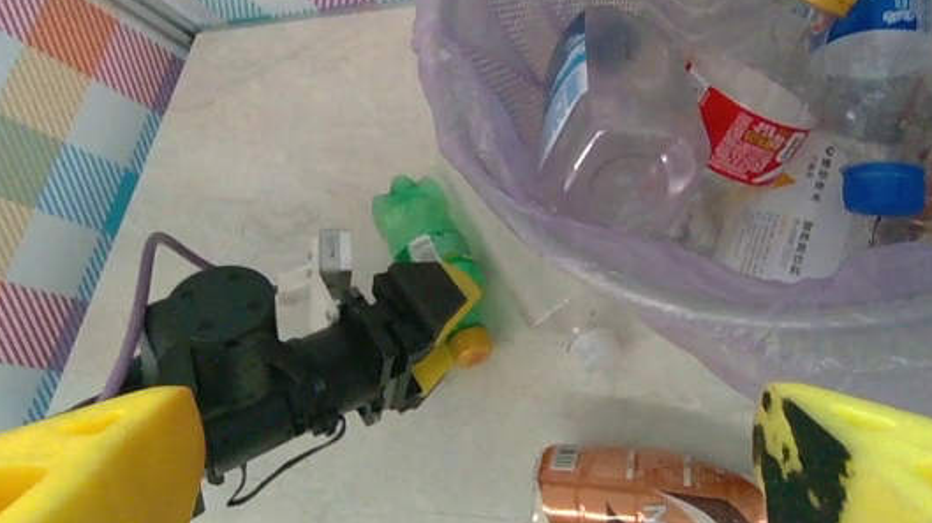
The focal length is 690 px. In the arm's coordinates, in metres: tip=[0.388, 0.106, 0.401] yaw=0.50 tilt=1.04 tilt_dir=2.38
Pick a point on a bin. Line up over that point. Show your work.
Bin: pixel (458, 132)
Where the gripper would land: (786, 508)
Gap right in the image ≈ -0.060 m
Gap up in the image ≈ 0.118 m
Image right, in the arm's axes = (cos(yaw), sin(yaw)) = (cos(0.50), sin(0.50)) = (0.878, 0.479)
Image up, in the arm's axes = (-sin(yaw), cos(yaw)) = (-0.479, 0.878)
Move = gap right × image right + gap up × image up = -0.060 × (0.878, 0.479) + 0.118 × (-0.479, 0.878) = (-0.109, 0.075) m
Target = tip + move = (0.388, 0.106) + (-0.109, 0.075) = (0.279, 0.181) m
Distance to move = √((-0.109)² + 0.075²) = 0.132 m
Lined up already (within 0.02 m)? 0.132 ≥ 0.02, so no
